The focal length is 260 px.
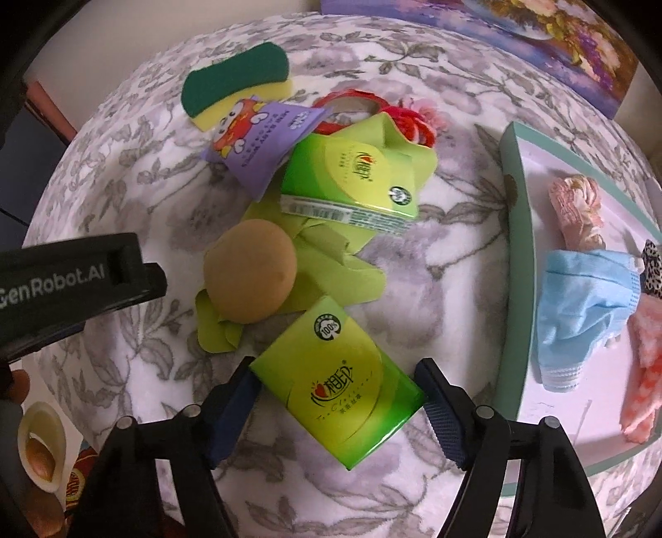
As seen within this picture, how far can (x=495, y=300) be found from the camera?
12.4 cm

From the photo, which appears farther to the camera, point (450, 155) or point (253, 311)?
point (450, 155)

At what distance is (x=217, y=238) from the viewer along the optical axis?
0.472 ft

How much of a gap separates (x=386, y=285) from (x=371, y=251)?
2.0 cm

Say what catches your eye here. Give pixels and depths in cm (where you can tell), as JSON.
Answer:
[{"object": "teal-rimmed white tray", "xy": [513, 231], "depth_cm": 12.3}, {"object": "tan round sponge", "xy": [250, 276], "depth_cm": 10.3}, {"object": "painting", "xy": [538, 37]}, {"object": "green tissue pack", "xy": [337, 379], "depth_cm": 9.6}, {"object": "purple wipes packet", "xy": [260, 145], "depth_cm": 11.7}, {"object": "green-yellow scouring sponge", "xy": [237, 85], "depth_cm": 14.5}]

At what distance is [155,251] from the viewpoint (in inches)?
5.77

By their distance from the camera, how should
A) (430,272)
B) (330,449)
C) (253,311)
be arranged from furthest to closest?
(430,272) → (253,311) → (330,449)

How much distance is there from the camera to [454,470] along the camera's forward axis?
0.104 meters

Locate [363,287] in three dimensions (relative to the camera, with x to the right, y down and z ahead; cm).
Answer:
(1.4, -0.2, 12.5)

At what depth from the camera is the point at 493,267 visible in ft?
0.421

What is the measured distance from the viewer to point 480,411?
0.069 meters

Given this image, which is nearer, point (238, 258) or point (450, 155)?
point (238, 258)

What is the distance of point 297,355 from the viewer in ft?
0.326

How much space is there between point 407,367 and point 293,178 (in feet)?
0.347

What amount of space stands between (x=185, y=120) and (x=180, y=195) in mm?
108

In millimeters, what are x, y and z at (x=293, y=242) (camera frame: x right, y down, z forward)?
(-20, -24, 120)

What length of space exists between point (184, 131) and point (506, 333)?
0.984 feet

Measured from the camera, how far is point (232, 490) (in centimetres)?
10.7
